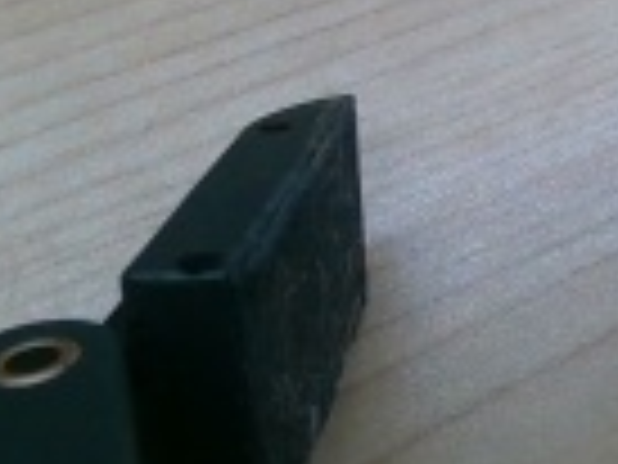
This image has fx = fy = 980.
Operator: Estimate the real-world distance between the point at (214, 101) and the point at (268, 277). In cm, please.
Robot: 7.3cm.
Operator: Can you measure the point at (381, 403) to the point at (200, 6) (cm)?
Robot: 6.6cm.
Operator: How much extra distance from the camera does the point at (214, 101) have compared with the point at (272, 119) (cm)?
Robot: 4.7cm.
Operator: Quick one: the point at (381, 403) nearer the lens than the point at (290, 200)? Write 1 for yes and 0 for no.
Robot: 0
Operator: camera to the point at (24, 65) distance pls
In cm, please.
Robot: 15.1cm.
Operator: what is distance of the point at (268, 277) to the camera
In cm, please.
Robot: 7.7cm.
